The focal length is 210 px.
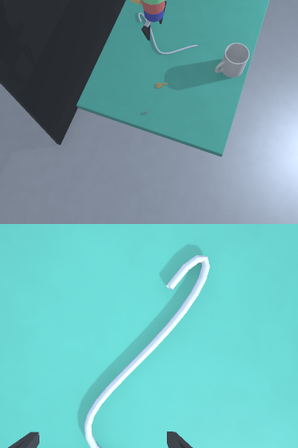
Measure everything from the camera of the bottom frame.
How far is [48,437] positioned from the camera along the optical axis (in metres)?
0.185

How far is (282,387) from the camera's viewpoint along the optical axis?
0.214 m

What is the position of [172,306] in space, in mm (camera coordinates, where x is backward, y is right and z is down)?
(-193, 19, -25)

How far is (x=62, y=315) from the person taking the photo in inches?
7.06

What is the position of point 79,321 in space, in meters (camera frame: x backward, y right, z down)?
(-0.182, -0.062, -0.012)

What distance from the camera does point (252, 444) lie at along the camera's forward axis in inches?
8.45

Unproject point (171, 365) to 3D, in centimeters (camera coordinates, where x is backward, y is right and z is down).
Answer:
(-19.7, 1.9, 2.6)

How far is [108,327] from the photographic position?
18.6 centimetres

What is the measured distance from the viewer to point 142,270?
0.187 metres

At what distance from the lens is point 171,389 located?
0.199 metres

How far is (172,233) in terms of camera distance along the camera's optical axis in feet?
0.620

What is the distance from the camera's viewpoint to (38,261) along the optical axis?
17.3 cm
